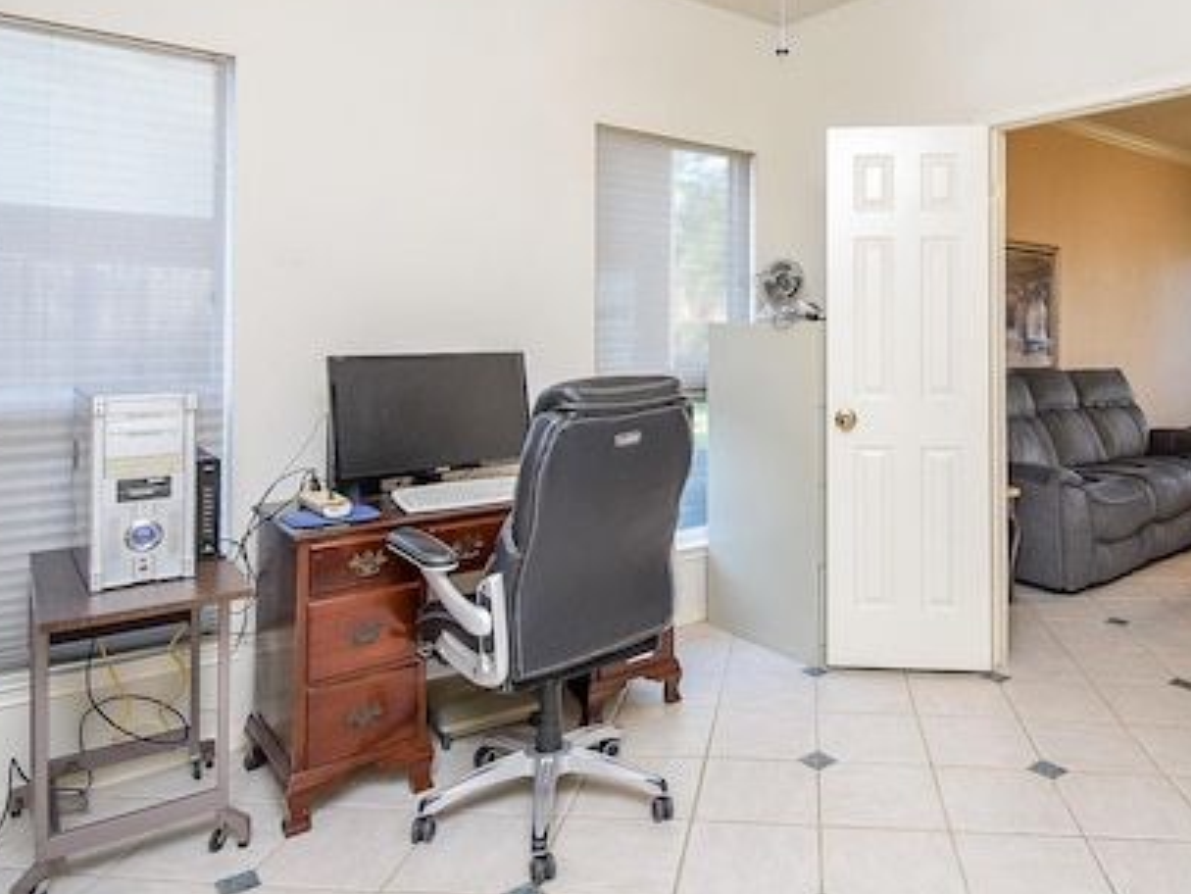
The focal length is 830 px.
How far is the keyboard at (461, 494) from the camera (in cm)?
253.5
